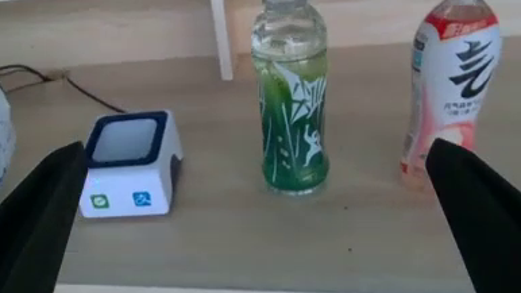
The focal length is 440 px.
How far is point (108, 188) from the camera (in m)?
0.426
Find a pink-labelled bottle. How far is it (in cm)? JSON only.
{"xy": [459, 42], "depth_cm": 33.8}
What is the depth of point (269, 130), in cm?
41.7
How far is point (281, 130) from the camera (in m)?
0.406
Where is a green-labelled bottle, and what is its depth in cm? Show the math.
Pixel: (290, 62)
Endpoints: (257, 73), (326, 72)
Apparent size = sqrt((326 - 257)^2 + (73 - 72)^2) = 69 px
Real size: about 5.9 cm
Depth = focal length * real size / apparent size = 440 * 5.9 / 69 = 37.6 cm
